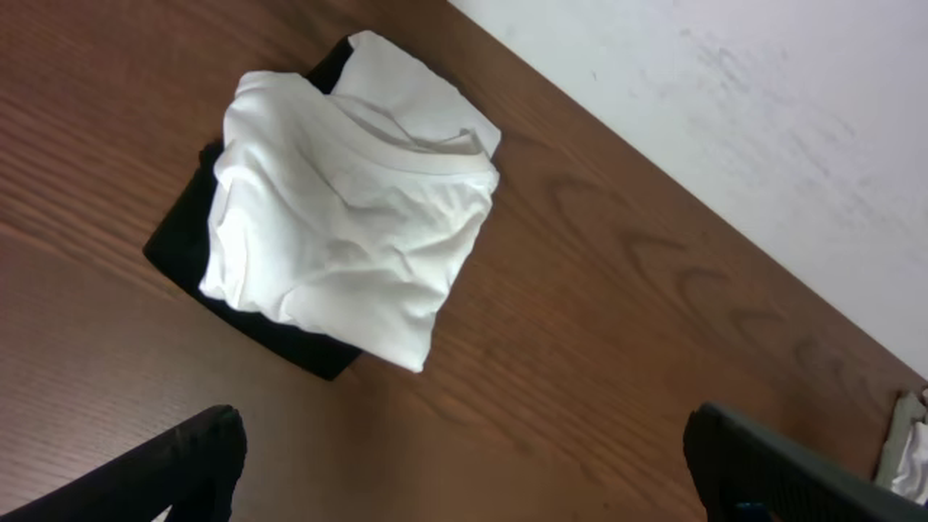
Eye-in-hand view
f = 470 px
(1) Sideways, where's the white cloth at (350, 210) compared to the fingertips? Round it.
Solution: left by 8 centimetres
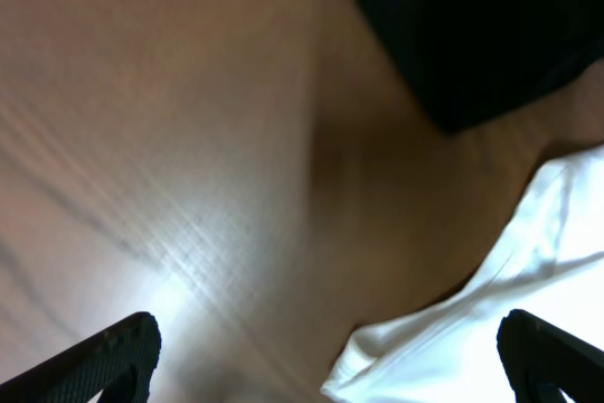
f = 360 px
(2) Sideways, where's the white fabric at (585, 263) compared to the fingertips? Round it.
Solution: right by 16 centimetres
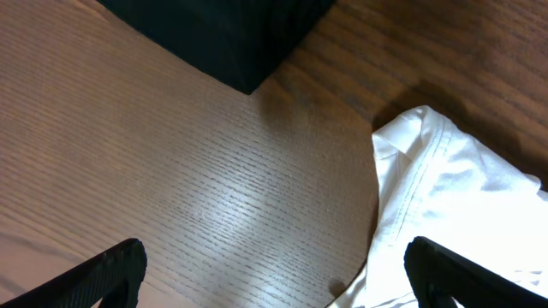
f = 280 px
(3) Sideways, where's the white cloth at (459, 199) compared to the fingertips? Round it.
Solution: right by 12 centimetres
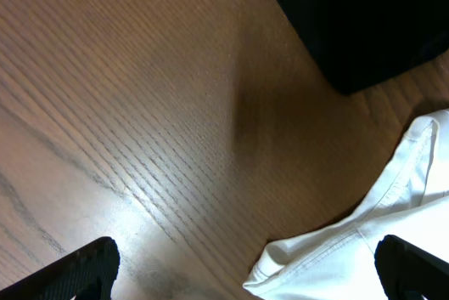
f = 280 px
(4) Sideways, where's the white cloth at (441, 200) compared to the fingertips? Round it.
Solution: right by 16 centimetres
